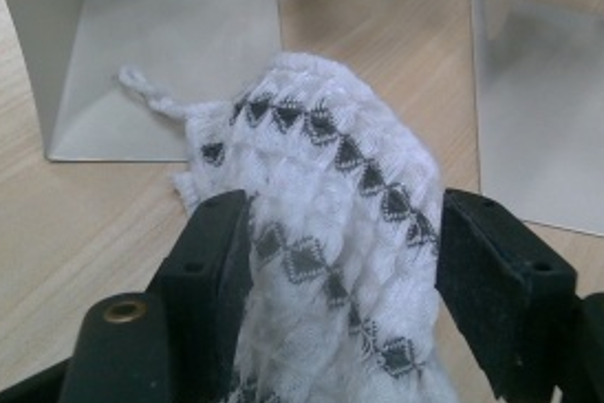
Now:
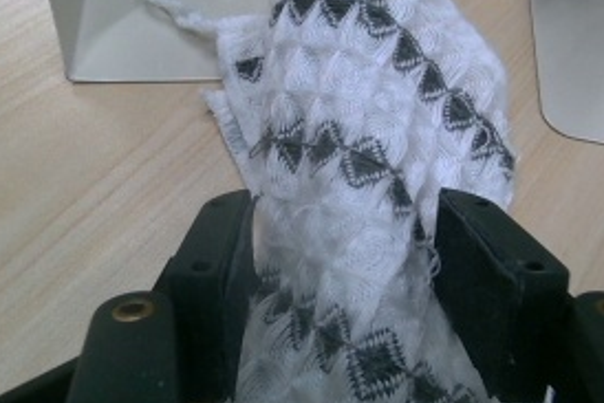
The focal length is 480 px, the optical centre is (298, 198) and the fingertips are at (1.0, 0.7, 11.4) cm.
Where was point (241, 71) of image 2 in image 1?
[206, 155]
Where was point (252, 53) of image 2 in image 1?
[217, 138]
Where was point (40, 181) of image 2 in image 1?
[16, 258]
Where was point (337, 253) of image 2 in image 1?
[276, 344]
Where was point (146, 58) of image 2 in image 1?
[120, 138]
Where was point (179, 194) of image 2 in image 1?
[146, 271]
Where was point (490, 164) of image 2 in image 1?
[423, 251]
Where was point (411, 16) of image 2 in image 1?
[352, 123]
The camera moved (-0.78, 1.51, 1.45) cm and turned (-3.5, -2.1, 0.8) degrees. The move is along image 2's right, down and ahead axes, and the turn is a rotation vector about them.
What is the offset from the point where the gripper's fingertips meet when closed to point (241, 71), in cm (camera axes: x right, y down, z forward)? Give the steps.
Match in image 1: (206, 155)
Lens distortion: small
With the camera's turn undone = (206, 155) rotated by (3.5, 2.1, -0.8) degrees = (223, 127)
Parallax in y = 127 - 71 = 56 px
Pixels from centre = 127 - 198 = -71 px
Depth = (focal length * move down - pixels from centre * move ahead) / parallax = (480 * 1.51 - (-71) * 1.45) / 56 = (724.8 - (-102.95)) / 56 = 827.75 / 56 = 14.8 cm
Right of the camera = (x - centre x) * depth / focal length = (241 - 298) * 14.8 / 480 = -1.8 cm
Down from the camera = (y - centre y) * depth / focal length = (71 - 198) * 14.8 / 480 = -3.9 cm
Offset = (right, down, depth) - fingertips = (-1.8, -3.9, 14.8) - (1.0, 0.7, 11.4) = (-2.8, -4.6, 3.4) cm
Is that point where the fingertips would close? no
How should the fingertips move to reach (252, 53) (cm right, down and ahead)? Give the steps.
Match in image 1: (217, 138)
Lens distortion: small
With the camera's turn undone = (217, 138) rotated by (3.5, 2.1, -0.8) degrees = (233, 109)
Parallax in y = 109 - 53 = 56 px
Pixels from centre = 109 - 198 = -89 px
Depth = (focal length * move down - pixels from centre * move ahead) / parallax = (480 * 1.51 - (-89) * 1.45) / 56 = (724.8 - (-129.05)) / 56 = 853.85 / 56 = 15.2 cm
Right of the camera = (x - centre x) * depth / focal length = (252 - 298) * 15.2 / 480 = -1.5 cm
Down from the camera = (y - centre y) * depth / focal length = (53 - 198) * 15.2 / 480 = -4.6 cm
Offset = (right, down, depth) - fingertips = (-1.5, -4.6, 15.2) - (1.0, 0.7, 11.4) = (-2.5, -5.3, 3.8) cm
Is that point where the fingertips would close? no
